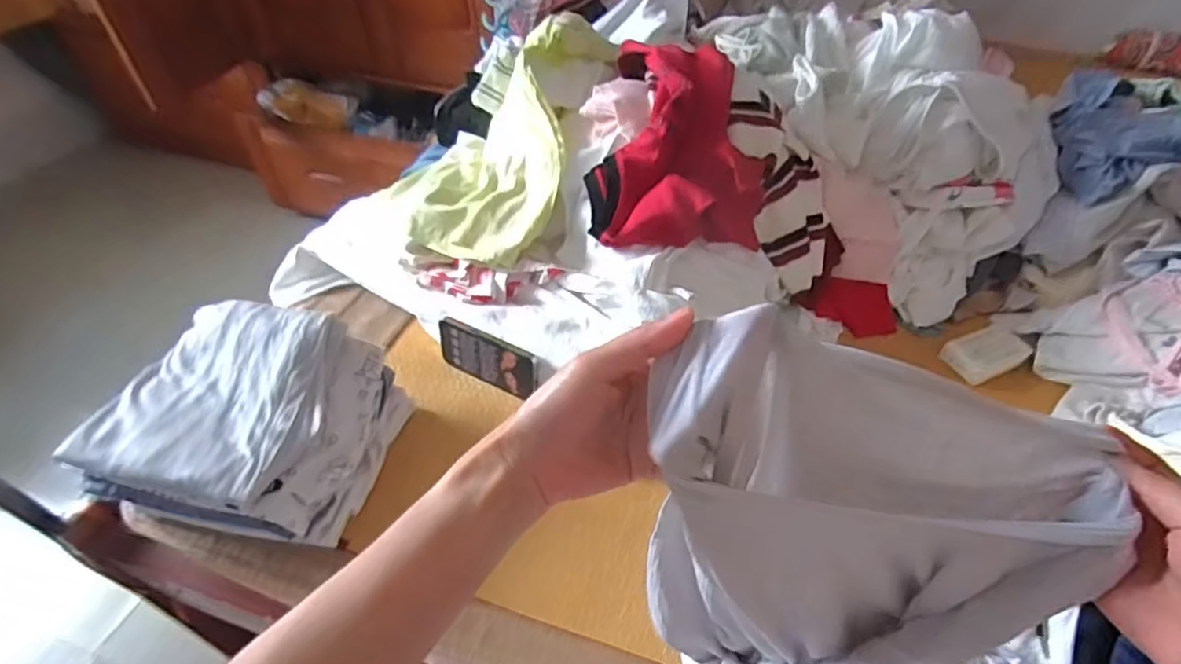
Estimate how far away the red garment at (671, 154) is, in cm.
76.6
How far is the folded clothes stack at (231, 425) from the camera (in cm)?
64.5
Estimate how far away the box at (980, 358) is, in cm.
82.5
